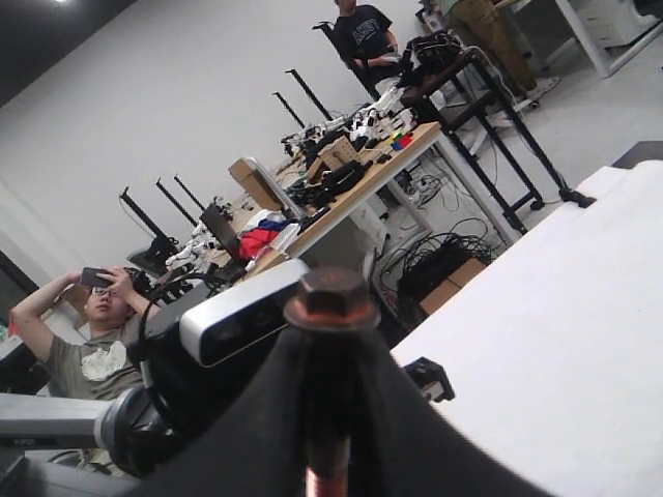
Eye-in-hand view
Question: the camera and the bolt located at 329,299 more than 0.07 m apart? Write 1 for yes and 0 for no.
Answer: 1

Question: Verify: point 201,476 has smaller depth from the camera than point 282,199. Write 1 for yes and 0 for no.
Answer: 1

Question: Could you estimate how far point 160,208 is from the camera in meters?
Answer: 3.90

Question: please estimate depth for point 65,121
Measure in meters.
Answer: 3.73

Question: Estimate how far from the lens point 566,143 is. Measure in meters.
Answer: 2.81

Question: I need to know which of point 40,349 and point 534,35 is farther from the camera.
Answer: point 534,35

